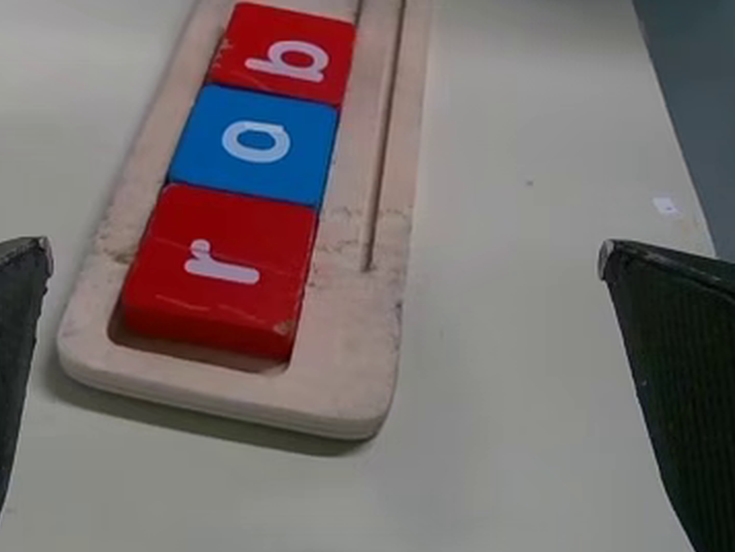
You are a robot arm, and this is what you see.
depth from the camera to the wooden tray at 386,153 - 0.191 metres
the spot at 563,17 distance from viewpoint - 0.243 metres
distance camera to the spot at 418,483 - 0.147 metres
